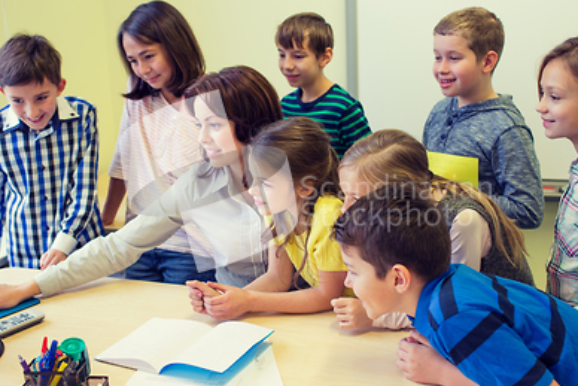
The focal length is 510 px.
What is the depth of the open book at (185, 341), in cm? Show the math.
Edges: (96, 359), (272, 331)
Physical span ≈ 36.2 cm
Span in the image = √((272 - 96)² + (359 - 331)²) = 178 px
Distance from the camera = focal length · physical span / span in the image = 510 · 36.2 / 178 = 103.7 cm
